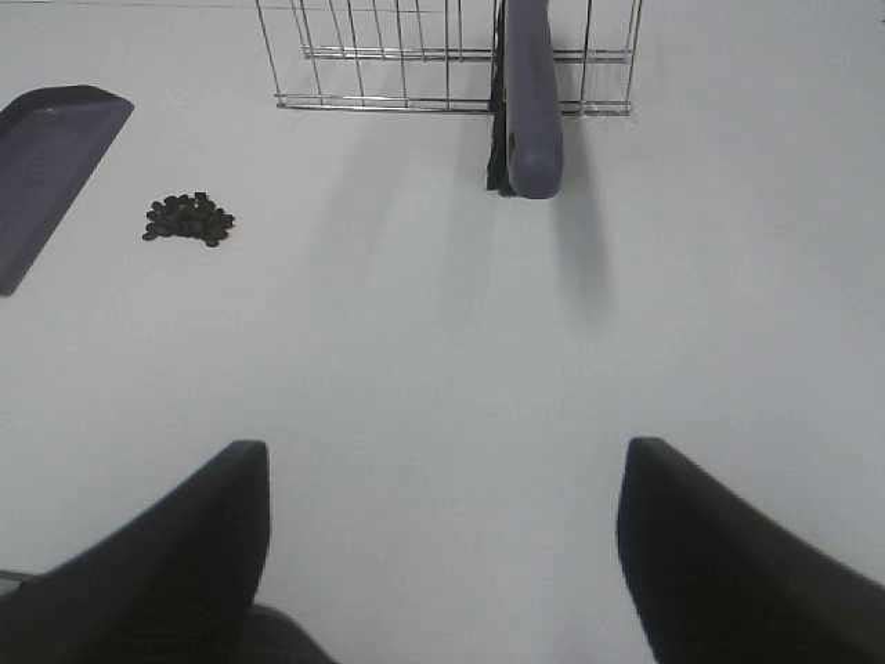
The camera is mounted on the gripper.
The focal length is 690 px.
Q: vertical gripper-frame offset to the brush at <531, 103>? [centimetres]
A: The brush at <531, 103> is 4.4 centimetres up.
Q: Under 87 centimetres from my fingertips to the beans at <190, 219>?
A: Yes.
Q: How far past the fingertips, in the pointing direction, is the brush at <531, 103>? [centimetres]
A: Estimated 26.0 centimetres.
